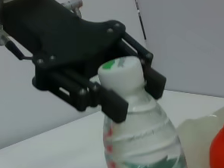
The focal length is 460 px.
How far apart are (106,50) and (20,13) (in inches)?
3.31

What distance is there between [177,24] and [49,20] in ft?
1.855

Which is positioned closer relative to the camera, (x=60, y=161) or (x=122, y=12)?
(x=60, y=161)

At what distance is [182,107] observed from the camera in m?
0.869

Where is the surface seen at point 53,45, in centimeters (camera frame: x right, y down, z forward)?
(-4.6, -3.0, 36.0)

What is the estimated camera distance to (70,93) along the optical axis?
339 millimetres

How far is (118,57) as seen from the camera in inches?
14.77

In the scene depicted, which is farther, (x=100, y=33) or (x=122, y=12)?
(x=122, y=12)

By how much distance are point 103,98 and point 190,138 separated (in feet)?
0.849

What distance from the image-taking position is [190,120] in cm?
58.8

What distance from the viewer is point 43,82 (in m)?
0.354

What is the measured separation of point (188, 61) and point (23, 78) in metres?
0.334

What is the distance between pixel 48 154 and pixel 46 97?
192mm

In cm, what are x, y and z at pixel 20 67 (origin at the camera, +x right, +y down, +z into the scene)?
(-18.6, -3.4, 93.0)

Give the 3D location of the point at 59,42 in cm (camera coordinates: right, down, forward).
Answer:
(-4.2, -3.3, 36.4)

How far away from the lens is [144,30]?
1.041 meters

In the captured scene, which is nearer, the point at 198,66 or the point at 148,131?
the point at 148,131

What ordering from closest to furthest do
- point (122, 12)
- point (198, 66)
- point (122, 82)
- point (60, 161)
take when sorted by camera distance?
point (122, 82) < point (60, 161) < point (198, 66) < point (122, 12)

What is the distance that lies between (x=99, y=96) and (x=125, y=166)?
6.1 centimetres

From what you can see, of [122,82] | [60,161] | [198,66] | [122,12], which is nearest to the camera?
[122,82]

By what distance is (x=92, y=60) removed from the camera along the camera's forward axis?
357mm

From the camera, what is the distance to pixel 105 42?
1.201 feet

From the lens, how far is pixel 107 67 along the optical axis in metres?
0.345
